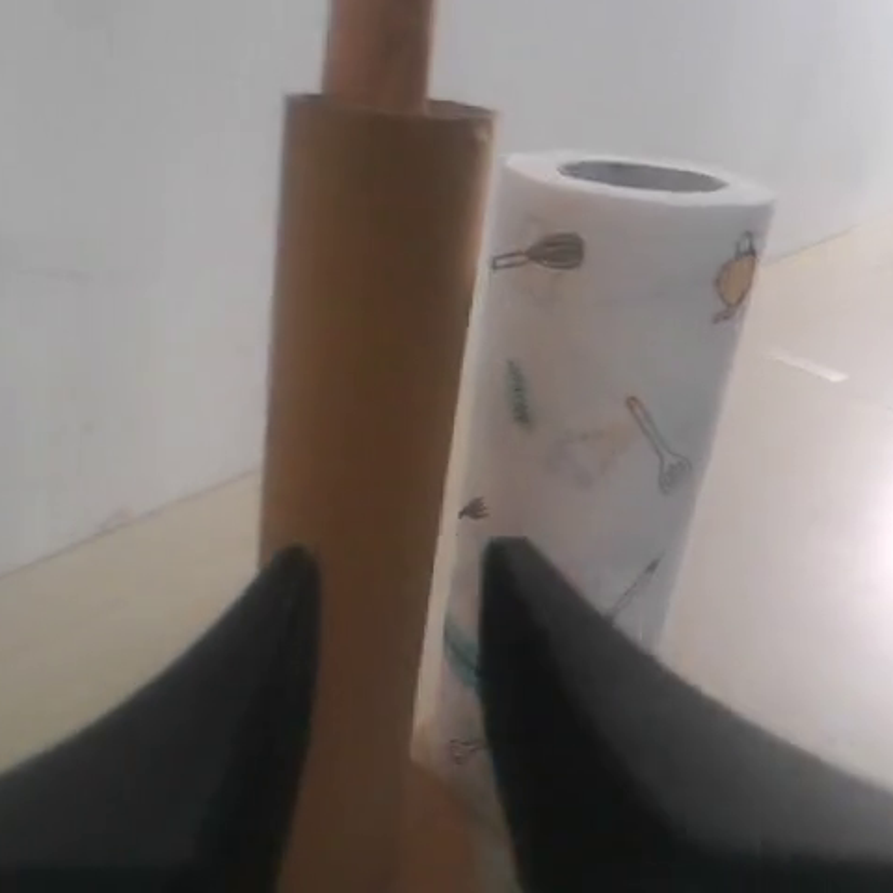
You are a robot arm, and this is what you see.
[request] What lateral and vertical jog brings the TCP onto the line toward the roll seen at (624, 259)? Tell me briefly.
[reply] Roughly 60 mm to the right and 21 mm up.
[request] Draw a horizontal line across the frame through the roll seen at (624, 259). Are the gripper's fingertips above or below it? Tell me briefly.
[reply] In the frame, the gripper's fingertips are below the roll seen at (624, 259).
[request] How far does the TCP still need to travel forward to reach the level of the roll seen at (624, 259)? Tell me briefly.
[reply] 150 mm from the fingertips.
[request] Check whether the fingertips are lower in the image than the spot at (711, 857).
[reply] No.
